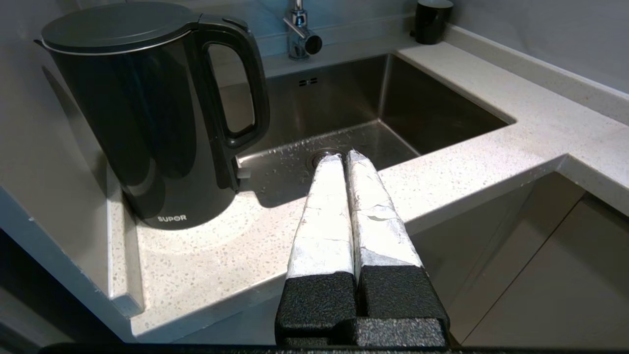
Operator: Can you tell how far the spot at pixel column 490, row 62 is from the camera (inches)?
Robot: I'd estimate 29.1 inches.
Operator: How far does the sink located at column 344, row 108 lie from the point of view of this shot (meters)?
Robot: Roughly 0.786 meters.
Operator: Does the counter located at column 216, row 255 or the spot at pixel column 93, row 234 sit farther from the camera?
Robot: The counter located at column 216, row 255, I'd say.
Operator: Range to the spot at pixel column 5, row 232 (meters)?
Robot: It's roughly 0.207 meters from the lens.
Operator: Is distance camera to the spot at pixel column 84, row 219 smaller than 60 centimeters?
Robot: Yes
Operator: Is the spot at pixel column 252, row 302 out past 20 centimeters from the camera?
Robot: Yes
